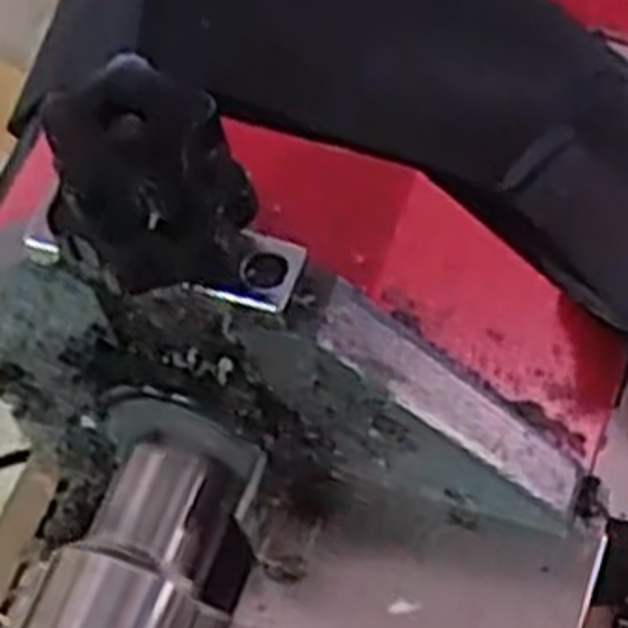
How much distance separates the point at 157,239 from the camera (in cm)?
29.3

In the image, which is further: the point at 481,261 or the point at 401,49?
the point at 401,49

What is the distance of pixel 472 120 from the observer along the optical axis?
432 mm

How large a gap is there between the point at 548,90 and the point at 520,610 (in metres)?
0.18

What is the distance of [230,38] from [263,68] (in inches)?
0.59

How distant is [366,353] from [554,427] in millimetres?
79

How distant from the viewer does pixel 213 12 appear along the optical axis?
17.81 inches

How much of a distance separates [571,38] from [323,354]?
0.19 metres

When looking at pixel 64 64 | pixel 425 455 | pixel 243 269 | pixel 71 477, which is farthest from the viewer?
pixel 64 64

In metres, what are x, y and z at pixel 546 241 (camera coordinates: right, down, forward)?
(0.074, -0.023, 0.398)

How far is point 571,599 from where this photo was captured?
1.174 feet

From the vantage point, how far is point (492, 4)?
0.46 meters

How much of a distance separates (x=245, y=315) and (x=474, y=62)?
17.2cm

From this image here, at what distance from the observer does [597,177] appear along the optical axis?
412 millimetres

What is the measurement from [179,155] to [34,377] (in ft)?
0.48

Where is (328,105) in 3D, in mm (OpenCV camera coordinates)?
(6, -70, 440)

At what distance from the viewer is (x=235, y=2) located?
45.4cm

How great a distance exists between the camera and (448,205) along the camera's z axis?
0.36 metres

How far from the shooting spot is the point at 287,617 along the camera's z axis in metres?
0.36

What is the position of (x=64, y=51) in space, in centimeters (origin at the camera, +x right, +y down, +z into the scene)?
(-8.9, -9.4, 48.9)

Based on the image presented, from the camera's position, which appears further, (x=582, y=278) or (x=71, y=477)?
(x=71, y=477)

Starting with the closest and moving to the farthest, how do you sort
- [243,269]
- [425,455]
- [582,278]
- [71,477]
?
1. [243,269]
2. [425,455]
3. [582,278]
4. [71,477]

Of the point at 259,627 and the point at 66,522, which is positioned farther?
the point at 66,522
